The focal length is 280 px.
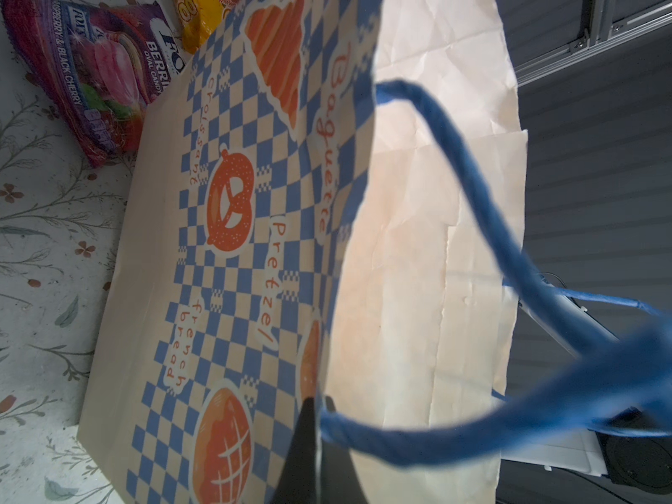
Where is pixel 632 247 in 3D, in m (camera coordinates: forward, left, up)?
(0.636, -0.616, 0.010)

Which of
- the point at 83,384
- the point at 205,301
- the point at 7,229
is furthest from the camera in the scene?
the point at 83,384

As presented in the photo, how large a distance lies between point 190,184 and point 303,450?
0.542 ft

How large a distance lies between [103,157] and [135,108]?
54 mm

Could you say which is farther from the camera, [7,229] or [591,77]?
[591,77]

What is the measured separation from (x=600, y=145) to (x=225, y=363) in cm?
88.6

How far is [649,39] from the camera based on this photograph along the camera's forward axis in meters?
0.65

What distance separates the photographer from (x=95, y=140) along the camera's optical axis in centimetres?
23.9

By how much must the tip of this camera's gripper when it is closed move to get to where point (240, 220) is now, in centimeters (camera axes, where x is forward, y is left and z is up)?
(5.3, 4.3, 6.6)

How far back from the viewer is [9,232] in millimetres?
204

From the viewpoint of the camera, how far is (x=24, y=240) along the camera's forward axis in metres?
0.21

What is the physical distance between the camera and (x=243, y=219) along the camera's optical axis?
145mm

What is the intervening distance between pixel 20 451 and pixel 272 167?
0.28m

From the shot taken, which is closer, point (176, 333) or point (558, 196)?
point (176, 333)

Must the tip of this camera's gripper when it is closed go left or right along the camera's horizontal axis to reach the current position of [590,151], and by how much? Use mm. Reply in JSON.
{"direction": "right", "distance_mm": 585}

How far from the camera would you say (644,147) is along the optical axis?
0.64 meters

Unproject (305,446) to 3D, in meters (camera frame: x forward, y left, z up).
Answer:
(0.071, 0.008, -0.046)

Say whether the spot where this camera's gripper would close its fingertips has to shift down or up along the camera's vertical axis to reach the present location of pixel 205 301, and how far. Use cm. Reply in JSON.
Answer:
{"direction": "up", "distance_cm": 2.4}

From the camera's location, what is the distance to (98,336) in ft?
0.78

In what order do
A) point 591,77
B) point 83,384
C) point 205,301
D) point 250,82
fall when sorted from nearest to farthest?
point 250,82 → point 205,301 → point 83,384 → point 591,77

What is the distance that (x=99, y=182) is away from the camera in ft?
0.83

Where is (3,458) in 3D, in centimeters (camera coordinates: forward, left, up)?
(19.0, 24.7, -14.4)

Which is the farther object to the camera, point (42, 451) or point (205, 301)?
point (42, 451)

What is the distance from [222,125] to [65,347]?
230 millimetres

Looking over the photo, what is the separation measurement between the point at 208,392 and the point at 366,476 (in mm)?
92

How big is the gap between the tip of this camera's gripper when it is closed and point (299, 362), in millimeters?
23

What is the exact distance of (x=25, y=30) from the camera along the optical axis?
20.2 cm
